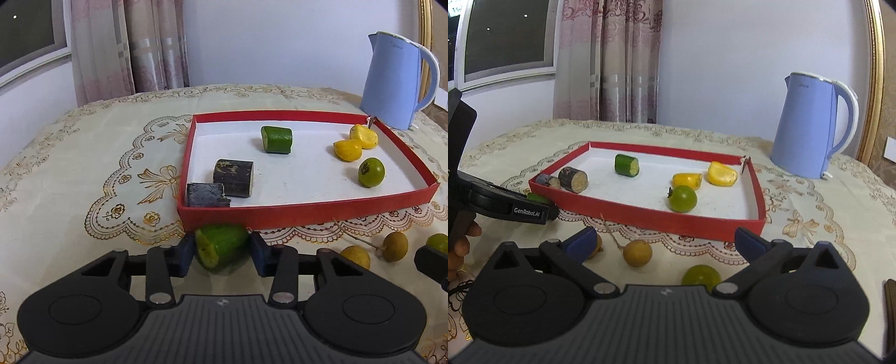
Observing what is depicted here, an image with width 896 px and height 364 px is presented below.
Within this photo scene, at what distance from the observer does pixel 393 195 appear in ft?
0.501

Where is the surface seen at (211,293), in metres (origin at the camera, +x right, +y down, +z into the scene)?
(-0.008, 0.077, 0.136)

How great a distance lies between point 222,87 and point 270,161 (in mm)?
359

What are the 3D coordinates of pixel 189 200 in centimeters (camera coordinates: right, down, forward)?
(-2.5, 1.1, 16.2)

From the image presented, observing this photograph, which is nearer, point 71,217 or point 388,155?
point 71,217

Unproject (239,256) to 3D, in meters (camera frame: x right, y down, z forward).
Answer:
(0.013, 0.053, 0.153)

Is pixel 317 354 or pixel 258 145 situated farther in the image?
pixel 258 145

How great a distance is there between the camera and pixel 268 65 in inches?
40.53

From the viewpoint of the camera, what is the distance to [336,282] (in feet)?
0.204

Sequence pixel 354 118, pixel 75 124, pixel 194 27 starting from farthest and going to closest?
pixel 194 27 > pixel 75 124 > pixel 354 118

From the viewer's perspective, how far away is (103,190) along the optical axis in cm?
22.7

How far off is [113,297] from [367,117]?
1.358 ft

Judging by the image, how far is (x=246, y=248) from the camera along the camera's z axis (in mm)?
152

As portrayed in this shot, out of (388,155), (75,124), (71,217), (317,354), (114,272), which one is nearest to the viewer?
(317,354)

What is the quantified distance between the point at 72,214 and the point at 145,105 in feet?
1.101

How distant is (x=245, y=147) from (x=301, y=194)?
0.350ft

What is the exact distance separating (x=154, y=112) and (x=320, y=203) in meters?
0.377

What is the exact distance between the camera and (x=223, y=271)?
14.9 centimetres

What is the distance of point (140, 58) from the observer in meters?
0.722

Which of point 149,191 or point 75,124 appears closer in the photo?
point 149,191

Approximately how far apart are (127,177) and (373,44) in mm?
602

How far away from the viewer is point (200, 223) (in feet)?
0.530

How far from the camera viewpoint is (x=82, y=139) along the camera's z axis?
345mm
